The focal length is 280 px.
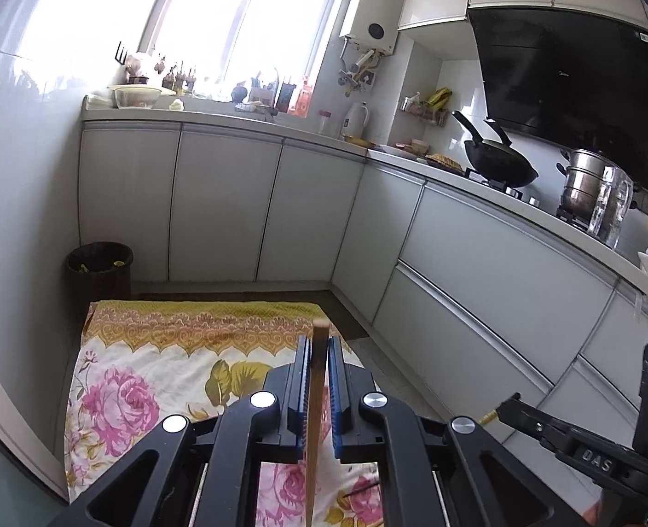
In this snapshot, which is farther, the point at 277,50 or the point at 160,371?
the point at 277,50

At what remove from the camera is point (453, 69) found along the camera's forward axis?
1.33m

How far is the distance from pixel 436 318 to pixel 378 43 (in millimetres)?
1590

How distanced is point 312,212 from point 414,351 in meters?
0.73

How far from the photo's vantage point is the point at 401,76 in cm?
137.2

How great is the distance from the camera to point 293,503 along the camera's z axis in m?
0.29

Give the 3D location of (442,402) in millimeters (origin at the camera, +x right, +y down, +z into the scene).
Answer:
(410, 473, 832)

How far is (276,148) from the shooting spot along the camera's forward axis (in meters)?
1.04

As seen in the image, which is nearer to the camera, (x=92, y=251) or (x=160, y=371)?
(x=160, y=371)

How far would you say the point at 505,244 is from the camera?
0.69 meters

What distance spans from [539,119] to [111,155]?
174.8 cm

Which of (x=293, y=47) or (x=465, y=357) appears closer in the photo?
(x=465, y=357)

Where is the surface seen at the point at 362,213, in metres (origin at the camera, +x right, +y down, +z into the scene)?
(0.175, -0.224, 1.262)

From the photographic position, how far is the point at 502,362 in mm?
665

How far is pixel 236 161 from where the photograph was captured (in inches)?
39.25

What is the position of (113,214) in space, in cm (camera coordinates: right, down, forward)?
(-79.1, -19.4, 84.3)

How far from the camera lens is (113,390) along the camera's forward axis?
13.72 inches

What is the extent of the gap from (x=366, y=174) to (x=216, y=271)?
792 mm

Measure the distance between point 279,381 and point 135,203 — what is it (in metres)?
1.07

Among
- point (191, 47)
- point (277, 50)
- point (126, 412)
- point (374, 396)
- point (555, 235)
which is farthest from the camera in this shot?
point (277, 50)

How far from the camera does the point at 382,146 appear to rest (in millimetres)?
1406

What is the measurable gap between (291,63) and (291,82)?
0.476ft

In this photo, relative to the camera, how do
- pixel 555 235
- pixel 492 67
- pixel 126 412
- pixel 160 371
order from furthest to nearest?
pixel 492 67, pixel 555 235, pixel 160 371, pixel 126 412
